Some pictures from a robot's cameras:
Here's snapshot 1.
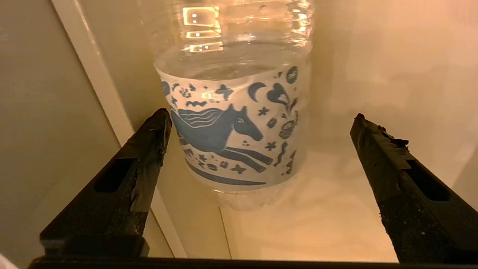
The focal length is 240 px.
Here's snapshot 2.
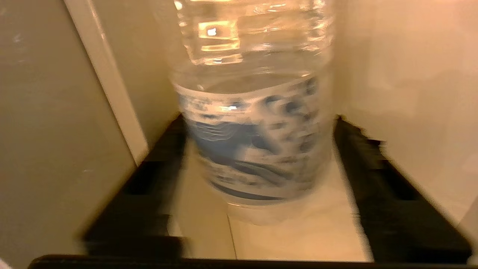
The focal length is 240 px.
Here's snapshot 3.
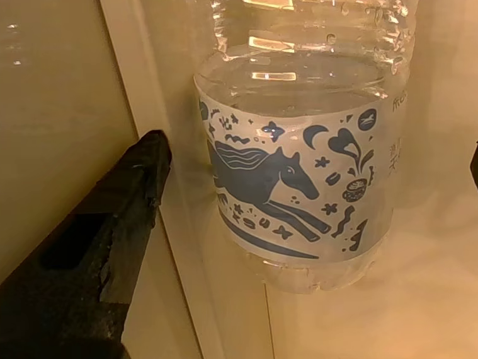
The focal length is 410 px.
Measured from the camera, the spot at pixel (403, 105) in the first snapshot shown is fourteen centimetres away.
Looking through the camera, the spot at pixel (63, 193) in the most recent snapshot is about ten centimetres away.
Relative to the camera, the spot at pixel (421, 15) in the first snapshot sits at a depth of twelve centimetres.
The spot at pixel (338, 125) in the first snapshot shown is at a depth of sixteen centimetres.
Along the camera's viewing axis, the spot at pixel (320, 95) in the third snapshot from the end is fifteen centimetres out.
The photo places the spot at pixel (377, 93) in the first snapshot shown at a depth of fourteen centimetres.
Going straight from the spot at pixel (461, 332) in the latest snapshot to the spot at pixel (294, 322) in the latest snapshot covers ten centimetres.
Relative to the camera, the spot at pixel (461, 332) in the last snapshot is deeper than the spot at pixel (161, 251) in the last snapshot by nine centimetres.
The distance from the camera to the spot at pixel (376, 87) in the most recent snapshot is eleven centimetres.
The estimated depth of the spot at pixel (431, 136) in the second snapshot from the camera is fourteen centimetres.
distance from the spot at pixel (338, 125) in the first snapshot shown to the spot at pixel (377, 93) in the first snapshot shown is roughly three centimetres
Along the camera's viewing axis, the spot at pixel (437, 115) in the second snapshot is thirteen centimetres out.
